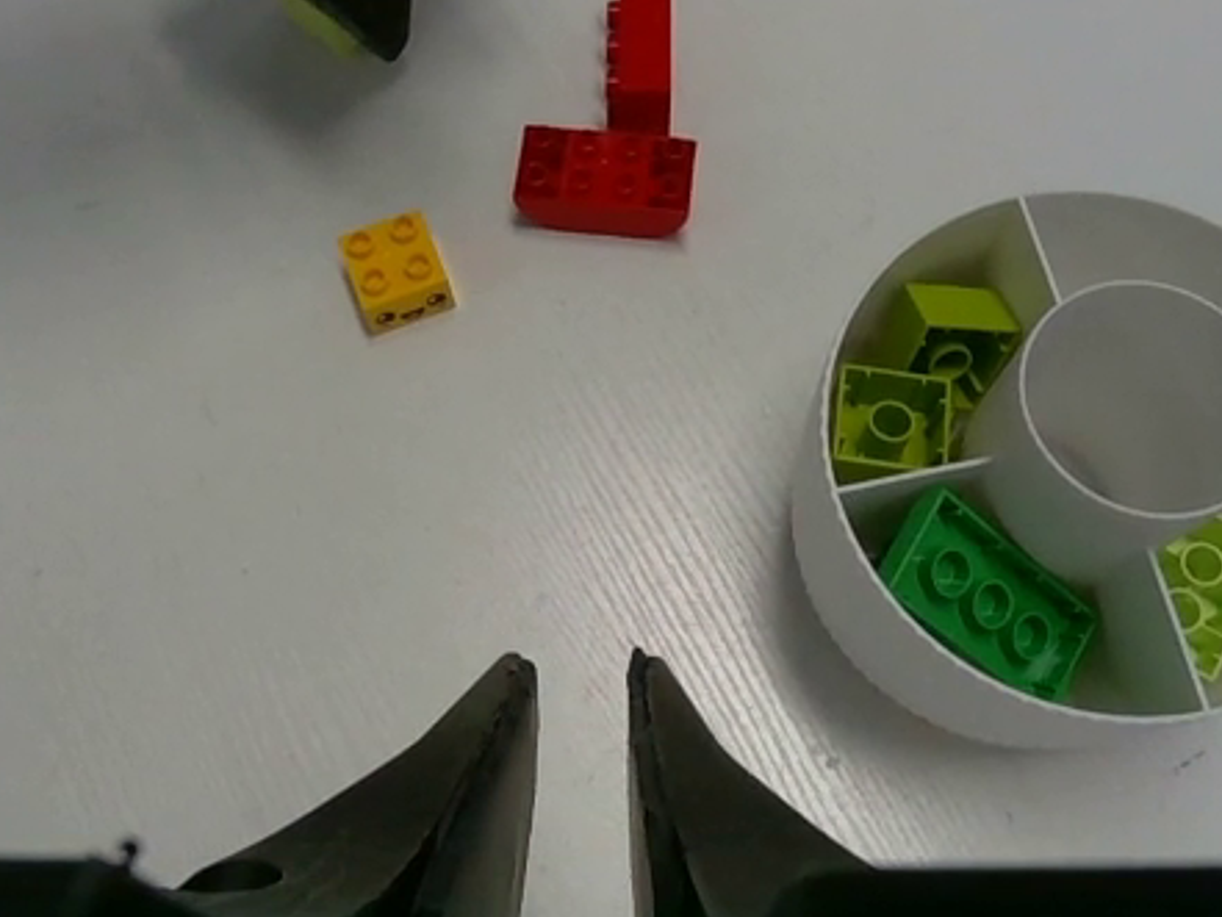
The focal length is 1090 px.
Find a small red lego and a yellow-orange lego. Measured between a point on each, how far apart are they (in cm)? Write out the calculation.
Small red lego: at (611, 184), depth ≈ 38.8 cm
Yellow-orange lego: at (394, 270), depth ≈ 37.9 cm
Offset in the image plane ≈ 8.2 cm
Depth offset = 38.8 − 37.9 = 0.9 cm
Distance = √(offset in the image plane² + depth offset²) = √(8.2² + 0.9²) = 8.2 cm
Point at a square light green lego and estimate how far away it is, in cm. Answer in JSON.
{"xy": [1215, 572], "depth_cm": 31.7}
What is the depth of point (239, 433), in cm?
38.3
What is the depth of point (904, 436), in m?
0.304
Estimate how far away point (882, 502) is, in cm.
28.7
